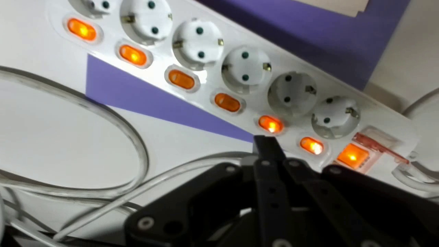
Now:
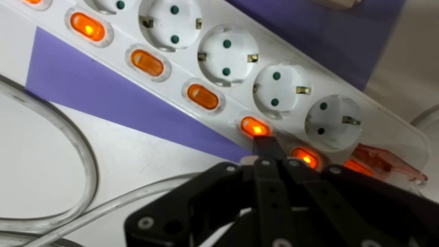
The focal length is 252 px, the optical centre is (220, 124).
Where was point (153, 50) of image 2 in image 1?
[186, 69]
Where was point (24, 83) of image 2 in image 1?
[84, 92]
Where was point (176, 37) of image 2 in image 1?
[202, 53]
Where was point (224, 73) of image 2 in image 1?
[243, 79]
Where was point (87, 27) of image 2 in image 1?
[132, 55]
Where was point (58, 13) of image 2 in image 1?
[108, 46]
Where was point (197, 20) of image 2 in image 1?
[219, 39]
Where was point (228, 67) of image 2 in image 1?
[246, 74]
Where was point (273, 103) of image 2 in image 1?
[286, 100]
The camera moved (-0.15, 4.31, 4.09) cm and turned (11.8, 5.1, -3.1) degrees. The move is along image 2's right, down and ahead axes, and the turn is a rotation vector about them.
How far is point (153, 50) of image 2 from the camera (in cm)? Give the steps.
Same point in image 1: (186, 69)
Lens distortion: small
Corrected for the turn = (186, 69) rotated by (-11.8, -5.1, 3.1) degrees = (165, 119)
Shift in y = 119 - 50 = 69 px
Pixels from centre = 119 - 124 = -5 px
Depth = (focal length * move down - pixels from centre * move ahead) / shift = (252 * 4.31 - (-5) * 4.09) / 69 = (1086.12 - (-20.45)) / 69 = 1106.57 / 69 = 16.0 cm
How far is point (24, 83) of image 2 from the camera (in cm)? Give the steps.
Same point in image 1: (84, 92)
Lens distortion: small
Corrected for the turn = (84, 92) rotated by (-11.8, -5.1, 3.1) degrees = (55, 136)
Shift in y = 136 - 83 = 53 px
Pixels from centre = 136 - 124 = 12 px
Depth = (focal length * move down - pixels from centre * move ahead) / shift = (252 * 4.31 - 12 * 4.09) / 53 = (1086.12 - 49.08) / 53 = 1037.04 / 53 = 19.6 cm
